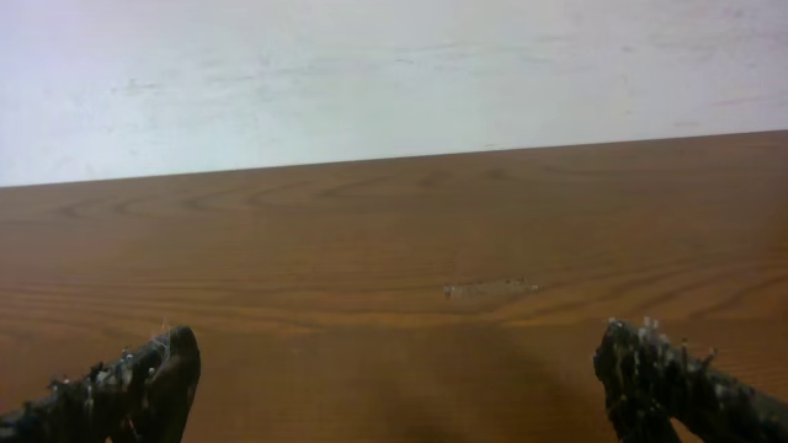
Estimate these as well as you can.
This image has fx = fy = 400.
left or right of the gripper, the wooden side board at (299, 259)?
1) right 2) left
2
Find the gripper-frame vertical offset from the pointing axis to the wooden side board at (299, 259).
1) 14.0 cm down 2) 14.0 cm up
1
